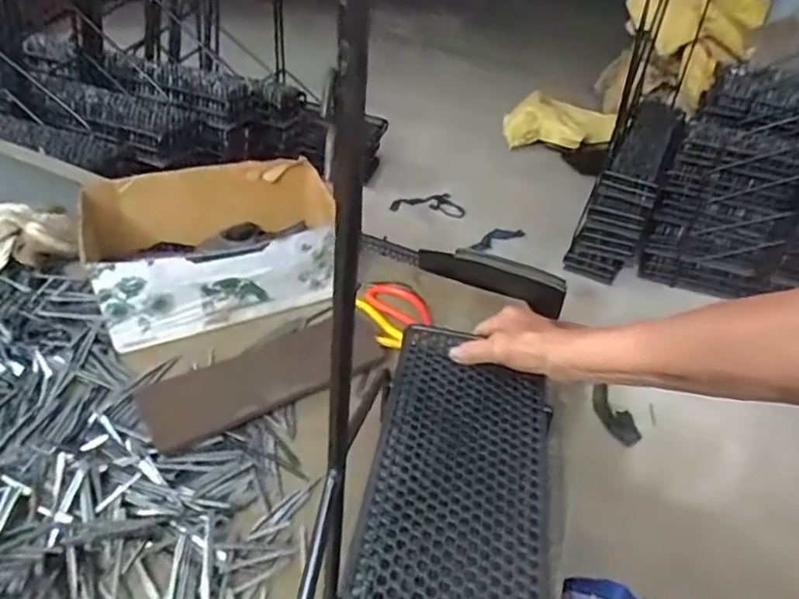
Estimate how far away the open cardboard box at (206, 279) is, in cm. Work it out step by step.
Edge pixels: (80, 255), (333, 255)
Actual span ≈ 30.8 cm
Span in the image = 333 - 80 = 253 px
Focal length ≈ 620 px
Distance = focal length * actual span / span in the image = 620 * 30.8 / 253 = 75.5 cm
